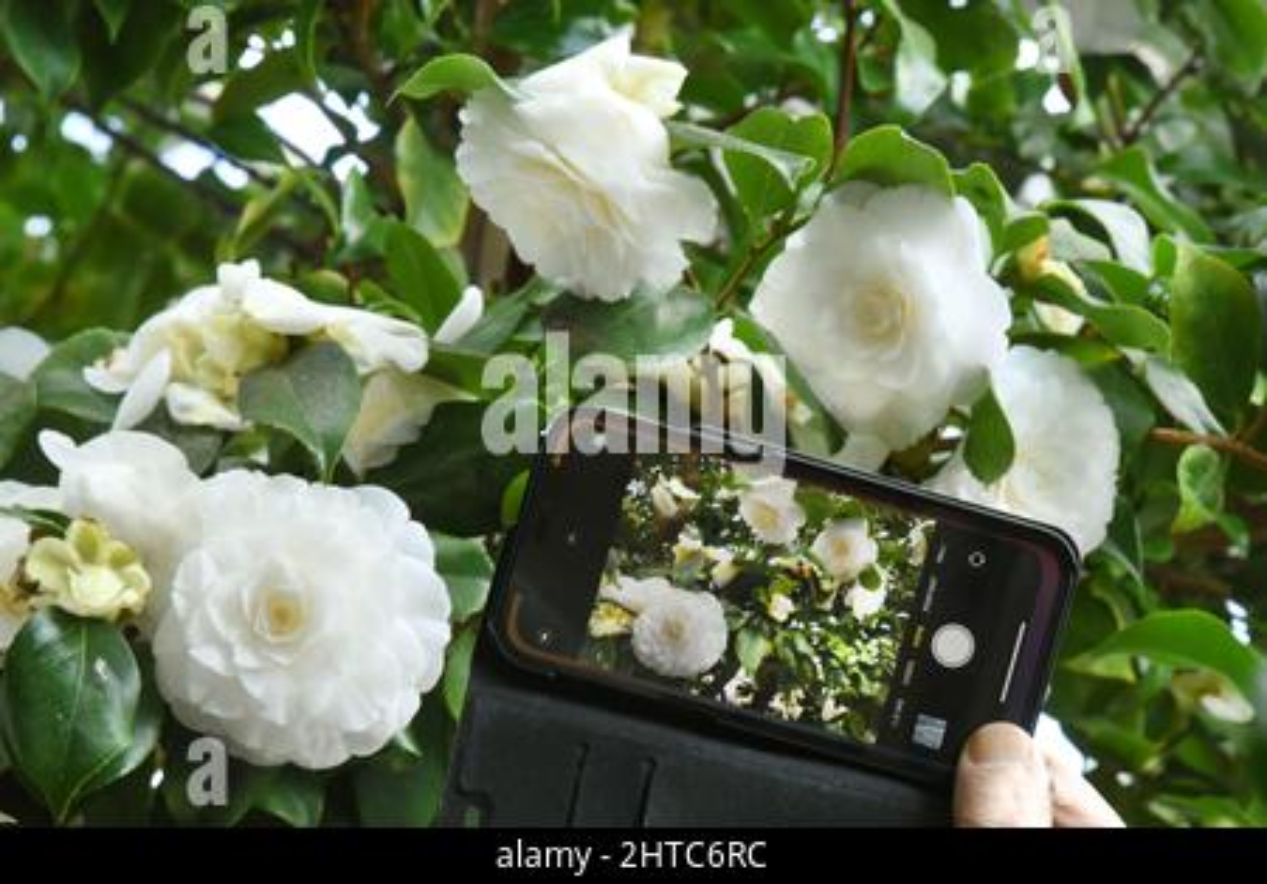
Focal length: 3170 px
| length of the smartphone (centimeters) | 15.6 |
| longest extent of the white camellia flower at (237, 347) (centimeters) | 10.2 |
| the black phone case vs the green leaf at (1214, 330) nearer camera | black phone case |
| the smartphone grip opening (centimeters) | 7.8 |
